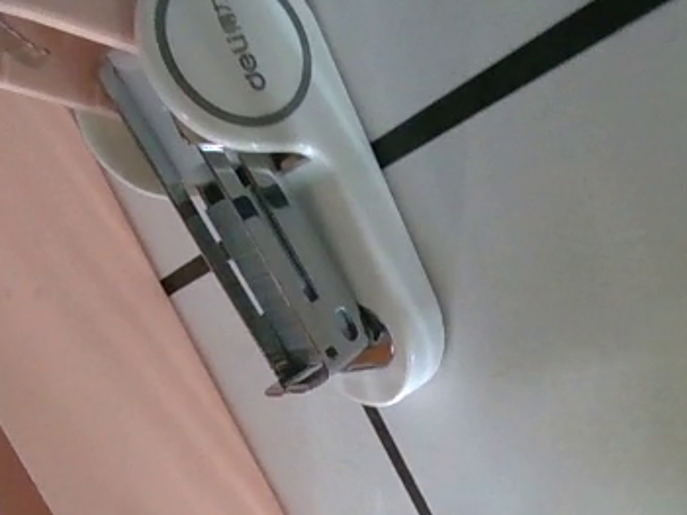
(1) Compute the depth difference, the surface at (42,482) minus the surface at (171,44).
Solution: 4.4 cm
(2) Range to the surface at (65,398)?
Solution: 14.9 cm
(3) Say the depth of the stapler at (357,277).
Solution: 11.2 cm
